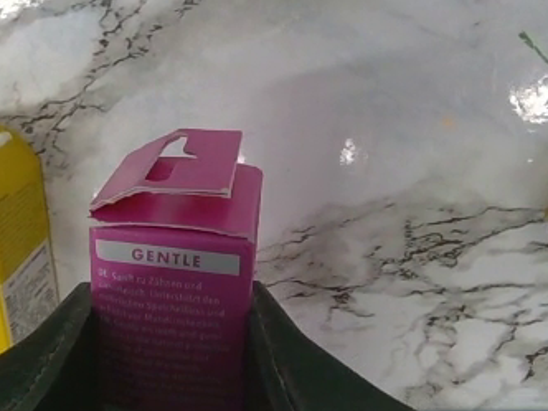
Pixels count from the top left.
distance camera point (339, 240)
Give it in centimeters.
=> 21.4 centimeters.
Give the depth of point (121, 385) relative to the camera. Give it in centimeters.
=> 12.8 centimeters.
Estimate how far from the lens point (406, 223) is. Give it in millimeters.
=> 207 millimeters.
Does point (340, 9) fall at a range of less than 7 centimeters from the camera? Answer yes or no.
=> No.
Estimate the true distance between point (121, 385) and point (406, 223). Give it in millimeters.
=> 111 millimeters.
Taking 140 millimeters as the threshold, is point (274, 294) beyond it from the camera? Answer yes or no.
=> Yes.
